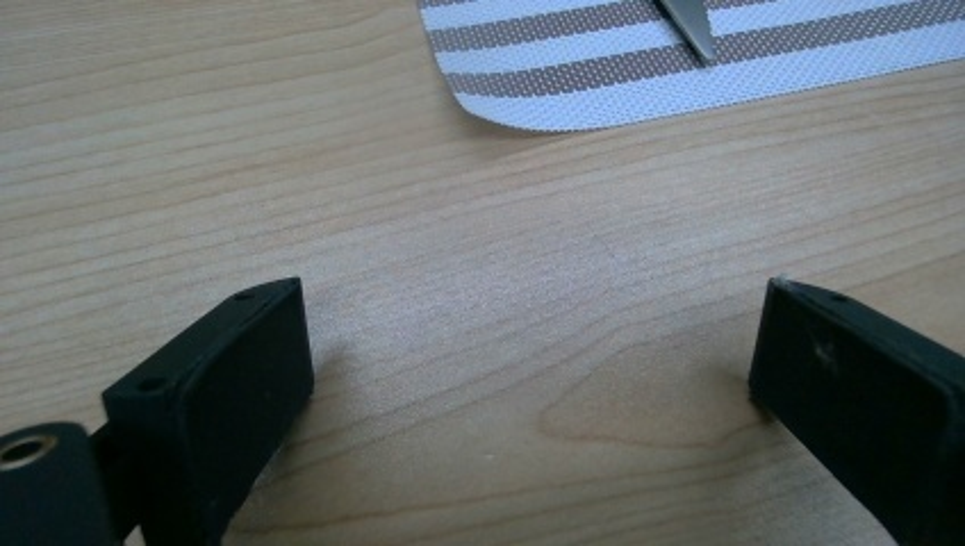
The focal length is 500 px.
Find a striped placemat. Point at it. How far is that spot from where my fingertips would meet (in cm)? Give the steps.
Where the fingertips would meet: pixel (525, 306), depth ≈ 11.4 cm
Striped placemat: pixel (565, 64), depth ≈ 13.9 cm
Forward = object depth − fingertip depth = 13.9 − 11.4 = 2.5 cm
Right of the fingertips ≈ 1.4 cm
Down from the fingertips ≈ -6.6 cm
Straight-line distance = √(forward² + right² + down²) = √(2.5² + 1.4² + (-6.6)²) = 7.2 cm
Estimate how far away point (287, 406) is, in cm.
8.0
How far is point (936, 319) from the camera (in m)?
0.106
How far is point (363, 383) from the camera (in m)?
0.099
